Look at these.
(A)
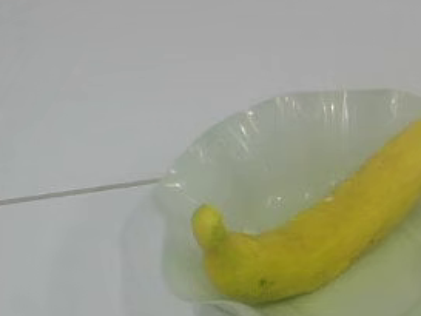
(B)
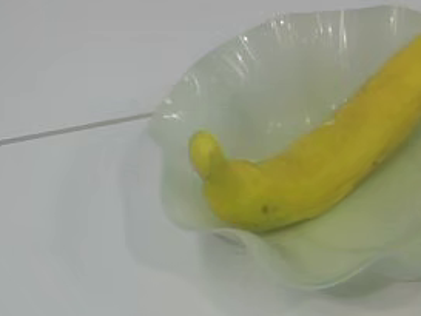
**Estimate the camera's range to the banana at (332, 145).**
~408 mm.

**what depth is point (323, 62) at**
~469 mm.

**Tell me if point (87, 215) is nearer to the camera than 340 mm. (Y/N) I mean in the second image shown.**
N.

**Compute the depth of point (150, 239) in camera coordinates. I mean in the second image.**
~425 mm.

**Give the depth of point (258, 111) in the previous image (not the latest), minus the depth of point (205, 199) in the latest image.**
100 mm.

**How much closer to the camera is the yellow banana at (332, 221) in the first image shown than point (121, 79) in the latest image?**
124 mm.

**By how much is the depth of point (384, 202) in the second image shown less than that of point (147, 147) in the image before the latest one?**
129 mm.

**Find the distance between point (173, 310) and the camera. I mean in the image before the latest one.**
~423 mm.

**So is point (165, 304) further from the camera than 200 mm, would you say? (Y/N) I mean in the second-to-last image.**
Y.

